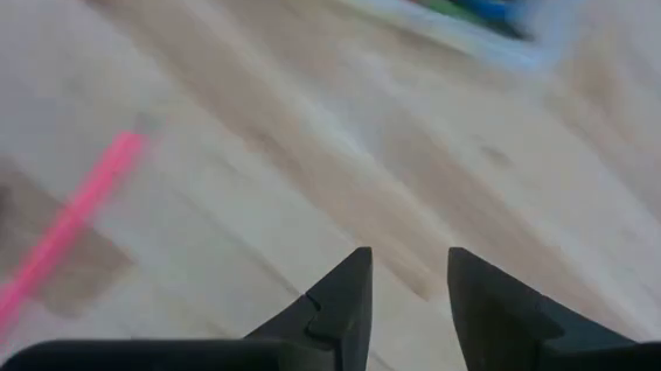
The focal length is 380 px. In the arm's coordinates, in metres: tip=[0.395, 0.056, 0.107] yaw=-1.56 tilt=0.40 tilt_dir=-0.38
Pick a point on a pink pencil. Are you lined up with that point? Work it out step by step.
Pink pencil: pixel (44, 254)
Going straight down, the gripper lands at: (359, 229)
Error right in the picture ≈ -0.169 m
Error up in the picture ≈ -0.011 m
Picture right, in the arm's axes = (cos(yaw), sin(yaw)) = (cos(-1.56), sin(-1.56)) = (0.011, -1.000)
Picture up, in the arm's axes = (-sin(yaw), cos(yaw)) = (1.000, 0.011)
Move = error right × picture right + error up × picture up = -0.169 × (0.011, -1.000) + (-0.011) × (1.000, 0.011) = (-0.013, 0.169) m
Target = tip + move = (0.395, 0.056) + (-0.013, 0.169) = (0.382, 0.225) m
Length of the move = √((-0.013)² + 0.169²) = 0.169 m
Lined up (within 0.02 m)? 0.169 ≥ 0.02, so no
